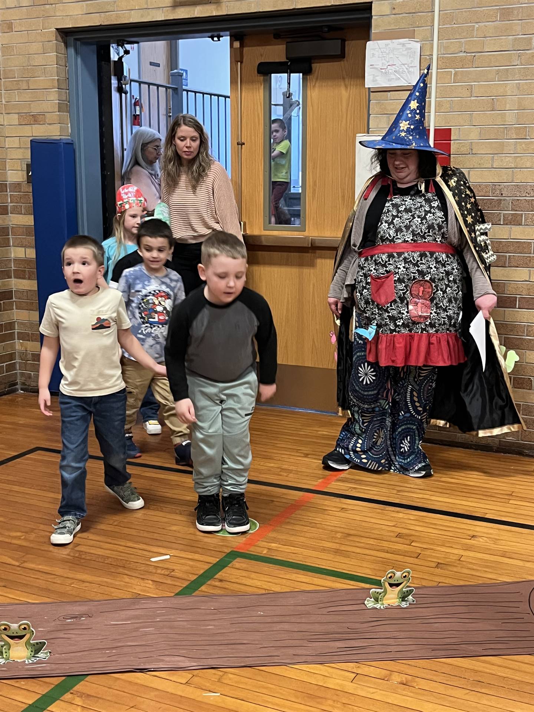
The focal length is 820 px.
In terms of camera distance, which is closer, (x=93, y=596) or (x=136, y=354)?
(x=93, y=596)

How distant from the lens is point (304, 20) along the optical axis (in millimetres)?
4254

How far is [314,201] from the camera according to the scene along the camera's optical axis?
457cm

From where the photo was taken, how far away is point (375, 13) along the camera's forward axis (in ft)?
13.0

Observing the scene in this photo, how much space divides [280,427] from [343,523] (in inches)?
52.2

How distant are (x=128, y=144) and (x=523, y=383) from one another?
9.85ft

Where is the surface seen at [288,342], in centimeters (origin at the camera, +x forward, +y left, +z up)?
(478, -12, 8)

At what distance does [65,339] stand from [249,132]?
2.20 metres

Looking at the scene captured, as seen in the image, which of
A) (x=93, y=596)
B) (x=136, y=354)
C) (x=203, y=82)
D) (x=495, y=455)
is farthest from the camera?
(x=203, y=82)

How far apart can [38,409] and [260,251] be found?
1588mm

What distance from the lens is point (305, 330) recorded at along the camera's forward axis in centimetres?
473

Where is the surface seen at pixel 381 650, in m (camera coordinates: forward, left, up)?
(2.22, -0.31, -0.80)

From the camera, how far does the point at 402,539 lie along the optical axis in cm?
296

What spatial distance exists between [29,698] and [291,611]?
30.3 inches

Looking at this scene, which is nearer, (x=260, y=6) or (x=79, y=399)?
(x=79, y=399)

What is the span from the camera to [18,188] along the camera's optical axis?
502cm

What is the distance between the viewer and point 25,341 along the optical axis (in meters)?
5.18

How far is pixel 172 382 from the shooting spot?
2855mm

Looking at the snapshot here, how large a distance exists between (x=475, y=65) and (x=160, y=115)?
4.09 m

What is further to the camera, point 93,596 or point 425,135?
point 425,135

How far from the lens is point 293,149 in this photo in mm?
4566

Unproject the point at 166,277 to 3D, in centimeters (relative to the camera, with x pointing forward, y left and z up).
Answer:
(359, 44, 34)

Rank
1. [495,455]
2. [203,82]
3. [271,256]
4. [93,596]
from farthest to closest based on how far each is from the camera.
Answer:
[203,82] > [271,256] > [495,455] > [93,596]
